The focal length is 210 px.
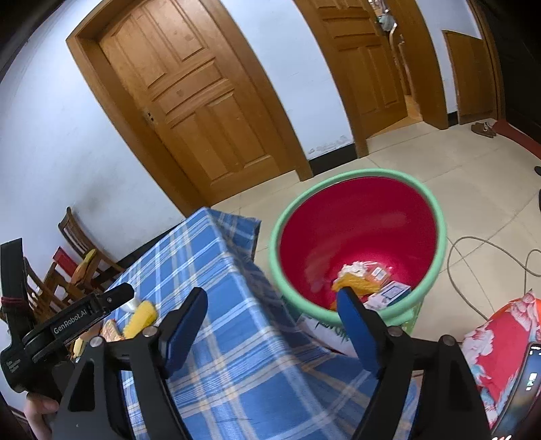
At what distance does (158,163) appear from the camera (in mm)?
1206

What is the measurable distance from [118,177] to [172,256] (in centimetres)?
129.3

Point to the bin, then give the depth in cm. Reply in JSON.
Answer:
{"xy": [358, 233], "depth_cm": 39.4}

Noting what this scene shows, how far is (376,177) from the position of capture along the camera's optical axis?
293 mm

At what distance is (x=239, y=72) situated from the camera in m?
1.016

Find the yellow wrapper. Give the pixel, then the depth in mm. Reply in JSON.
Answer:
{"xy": [142, 312], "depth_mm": 278}

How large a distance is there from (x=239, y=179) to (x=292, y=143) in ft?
1.799

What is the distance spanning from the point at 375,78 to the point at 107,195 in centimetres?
232.7

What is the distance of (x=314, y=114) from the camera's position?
107.6 cm

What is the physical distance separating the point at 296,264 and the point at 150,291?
10.81 inches

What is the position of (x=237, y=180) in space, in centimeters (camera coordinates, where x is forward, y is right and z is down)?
(157.2, -25.9, -42.5)

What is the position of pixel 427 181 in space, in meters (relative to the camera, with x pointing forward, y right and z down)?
(0.880, 0.868, -0.300)

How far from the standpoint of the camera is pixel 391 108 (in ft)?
4.378

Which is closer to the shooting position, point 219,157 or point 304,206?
point 304,206

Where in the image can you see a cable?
(487, 242)

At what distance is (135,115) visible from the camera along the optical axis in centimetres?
103.1

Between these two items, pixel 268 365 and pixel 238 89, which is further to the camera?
pixel 238 89

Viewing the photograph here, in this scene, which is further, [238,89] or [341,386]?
[238,89]

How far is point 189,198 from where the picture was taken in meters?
1.457

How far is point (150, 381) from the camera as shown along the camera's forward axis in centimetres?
4.6

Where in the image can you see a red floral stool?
(500, 342)
